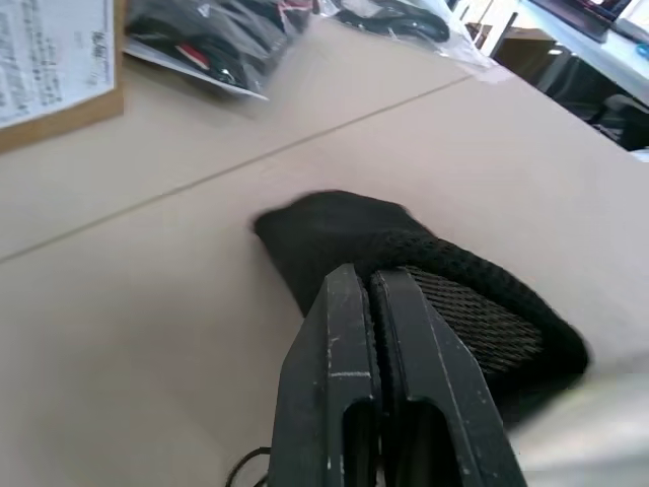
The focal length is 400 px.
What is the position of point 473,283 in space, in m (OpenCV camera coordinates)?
(0.036, 0.009, 0.097)

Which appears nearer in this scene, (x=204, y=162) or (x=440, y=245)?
(x=440, y=245)

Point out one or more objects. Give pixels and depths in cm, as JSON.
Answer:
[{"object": "black drawstring pouch", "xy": [407, 264], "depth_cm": 9.3}]

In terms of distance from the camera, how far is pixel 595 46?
106.8cm

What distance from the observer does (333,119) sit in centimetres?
32.0

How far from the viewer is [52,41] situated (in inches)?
7.24

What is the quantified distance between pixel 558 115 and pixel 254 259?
0.481m

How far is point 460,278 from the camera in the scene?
0.097 m

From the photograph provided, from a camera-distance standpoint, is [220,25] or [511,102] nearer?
[220,25]

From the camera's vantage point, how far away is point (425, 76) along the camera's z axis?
1.438 feet

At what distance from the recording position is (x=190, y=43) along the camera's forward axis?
255 mm

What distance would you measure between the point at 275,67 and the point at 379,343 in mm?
282

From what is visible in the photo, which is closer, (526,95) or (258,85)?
(258,85)

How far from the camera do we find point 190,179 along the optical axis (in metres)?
0.232

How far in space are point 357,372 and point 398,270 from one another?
3.4 centimetres

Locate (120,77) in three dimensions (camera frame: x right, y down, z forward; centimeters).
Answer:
(-11.9, -9.9, 23.1)

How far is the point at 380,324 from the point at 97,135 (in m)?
0.227

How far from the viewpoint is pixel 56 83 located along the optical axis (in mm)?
199
